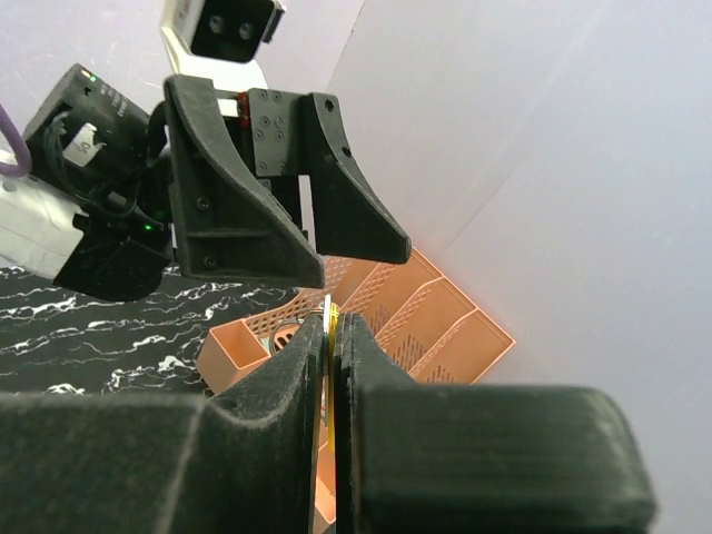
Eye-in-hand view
Compute the depth of the point at column 86, row 290 in camera coordinates. Roughly is fine. Answer: Approximately 311 mm.
I'm trying to tell which is farther from the camera, the point at column 428, row 43 or the point at column 671, row 92. Answer: The point at column 428, row 43 is further away.
What's the range from the camera to the point at column 511, row 108? Roughly is fine. Answer: It's 692 mm away.
